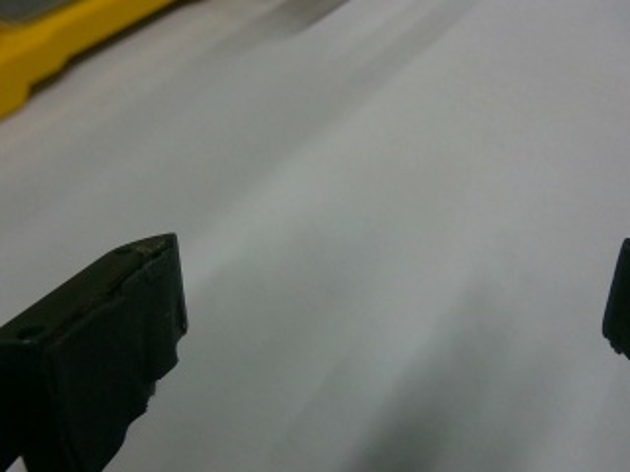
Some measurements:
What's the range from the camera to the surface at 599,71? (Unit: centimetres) 22.8 centimetres, roughly.
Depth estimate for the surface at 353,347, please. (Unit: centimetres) It's 15.1 centimetres away.
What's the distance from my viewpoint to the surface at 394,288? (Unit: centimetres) Roughly 16.2 centimetres from the viewpoint.
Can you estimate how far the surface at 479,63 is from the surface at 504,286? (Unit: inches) Just about 5.5 inches.
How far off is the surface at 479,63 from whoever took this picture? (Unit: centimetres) The camera is 23.3 centimetres from the surface at 479,63.
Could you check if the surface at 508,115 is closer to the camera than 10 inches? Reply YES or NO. YES
